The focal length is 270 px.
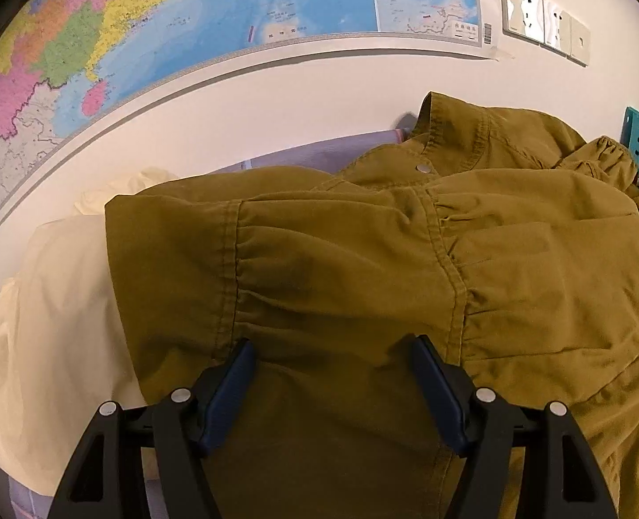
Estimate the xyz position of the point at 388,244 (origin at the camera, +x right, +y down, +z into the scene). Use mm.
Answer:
(29, -6, 112)

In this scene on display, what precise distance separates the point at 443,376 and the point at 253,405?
0.072 meters

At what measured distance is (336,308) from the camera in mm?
104

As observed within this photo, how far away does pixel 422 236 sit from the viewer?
115 millimetres

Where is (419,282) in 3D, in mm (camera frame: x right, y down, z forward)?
(41, 9, 106)

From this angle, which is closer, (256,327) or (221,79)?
(256,327)

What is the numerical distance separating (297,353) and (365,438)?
0.045 m

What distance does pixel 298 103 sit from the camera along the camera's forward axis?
0.232 m

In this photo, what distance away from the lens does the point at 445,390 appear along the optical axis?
71 mm

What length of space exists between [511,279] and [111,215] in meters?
0.198

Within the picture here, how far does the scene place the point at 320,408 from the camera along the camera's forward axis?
0.094 metres

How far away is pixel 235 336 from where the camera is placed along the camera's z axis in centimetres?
10.5

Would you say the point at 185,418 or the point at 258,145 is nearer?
the point at 185,418

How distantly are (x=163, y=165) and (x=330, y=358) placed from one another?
0.844 ft

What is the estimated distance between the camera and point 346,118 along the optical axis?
0.812 feet

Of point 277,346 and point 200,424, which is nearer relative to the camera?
point 200,424

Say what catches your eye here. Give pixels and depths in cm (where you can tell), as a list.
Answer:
- wall map [163,25]
- mustard jacket [375,268]: 10.7 cm

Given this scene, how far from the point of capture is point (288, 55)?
0.657ft
